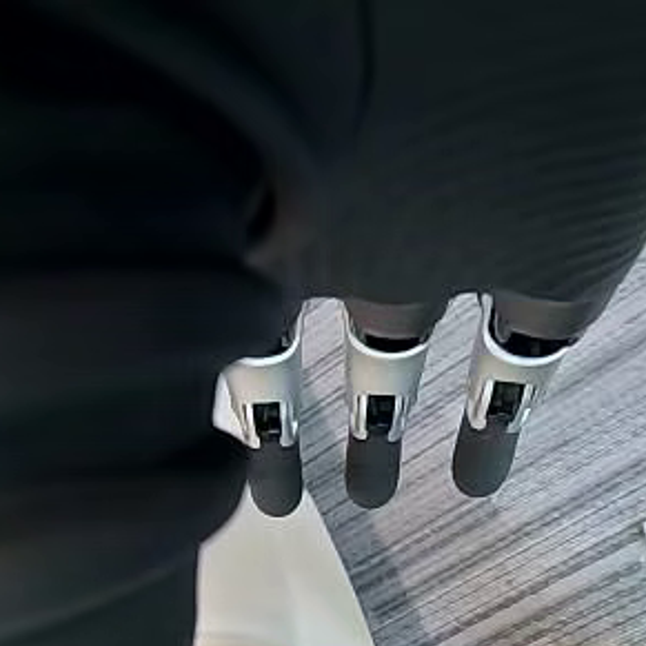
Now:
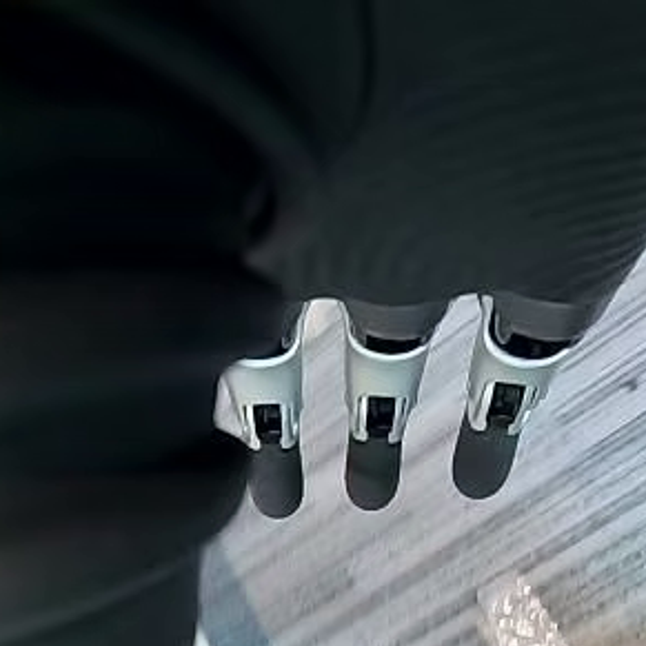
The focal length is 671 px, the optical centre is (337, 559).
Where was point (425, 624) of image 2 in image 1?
[580, 558]
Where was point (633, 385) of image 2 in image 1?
out of view
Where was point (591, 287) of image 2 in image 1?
on the gripper
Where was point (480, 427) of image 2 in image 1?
on the gripper
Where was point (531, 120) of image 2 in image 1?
on the gripper
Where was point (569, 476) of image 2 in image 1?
out of view
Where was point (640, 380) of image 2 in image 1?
out of view
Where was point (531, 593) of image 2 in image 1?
out of view
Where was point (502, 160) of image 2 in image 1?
on the gripper
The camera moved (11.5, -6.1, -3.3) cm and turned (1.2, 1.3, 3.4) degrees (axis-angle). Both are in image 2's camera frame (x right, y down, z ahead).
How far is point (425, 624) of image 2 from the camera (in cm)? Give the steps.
Same point in image 1: (580, 558)
Lens distortion: small
Without the rotation = (580, 558) rotated by (-1.2, -1.3, -3.4) degrees = (563, 558)
Shift in x = 563 − 425 = 138 px
Pixels from centre = 563 − 337 = 226 px
Depth = (focal length × move right − pixels from centre × move ahead) / shift = (671 × 11.5 − 226 × (-3.3)) / 138 = (7716.5 − (-745.8)) / 138 = 8462.3 / 138 = 61.3 cm
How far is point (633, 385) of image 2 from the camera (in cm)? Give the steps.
Same point in image 1: out of view, so can't triangulate
Estimated depth ≈ 57.7 cm
